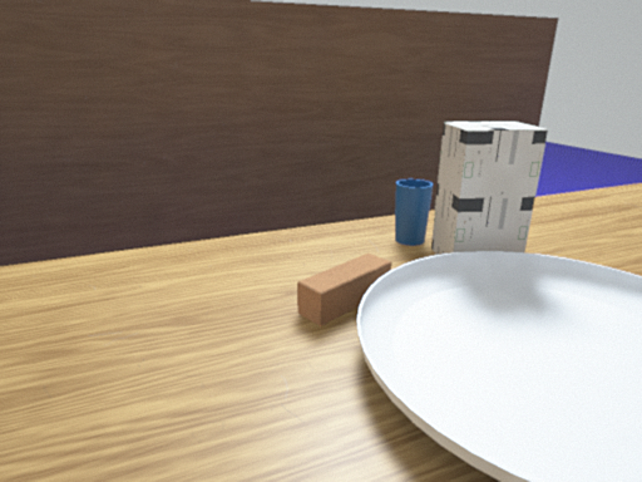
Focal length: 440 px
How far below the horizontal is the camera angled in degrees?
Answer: 22°
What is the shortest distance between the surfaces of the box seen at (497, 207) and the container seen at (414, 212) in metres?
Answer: 0.01 m
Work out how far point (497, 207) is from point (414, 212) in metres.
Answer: 0.08 m
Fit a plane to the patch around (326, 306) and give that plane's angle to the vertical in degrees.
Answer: 0°
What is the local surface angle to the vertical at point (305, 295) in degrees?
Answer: 0°
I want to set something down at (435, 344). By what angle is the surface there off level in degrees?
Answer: 0°
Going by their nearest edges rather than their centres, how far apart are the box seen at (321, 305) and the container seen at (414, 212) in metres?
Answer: 0.09 m
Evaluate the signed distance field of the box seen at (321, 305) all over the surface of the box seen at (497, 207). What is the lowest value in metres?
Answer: 0.07 m
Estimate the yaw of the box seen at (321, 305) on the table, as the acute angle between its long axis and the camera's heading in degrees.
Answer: 46°
